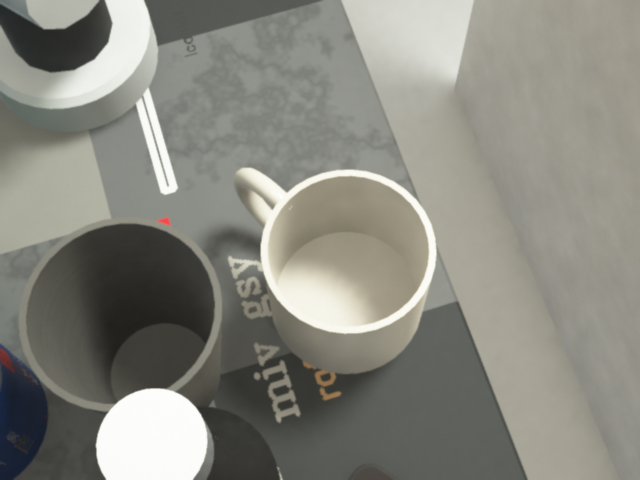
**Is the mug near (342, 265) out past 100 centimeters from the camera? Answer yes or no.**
no

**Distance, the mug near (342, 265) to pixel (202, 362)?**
Straight line: 14.6 centimeters.

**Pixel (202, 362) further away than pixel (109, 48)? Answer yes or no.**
no

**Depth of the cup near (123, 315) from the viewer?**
Around 49.4 centimeters.

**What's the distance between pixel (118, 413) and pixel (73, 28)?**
The distance is about 29.5 centimeters.

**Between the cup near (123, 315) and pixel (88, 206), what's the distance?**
My estimate is 8.3 centimeters.

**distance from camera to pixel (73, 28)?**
I'd say 50.9 centimeters.

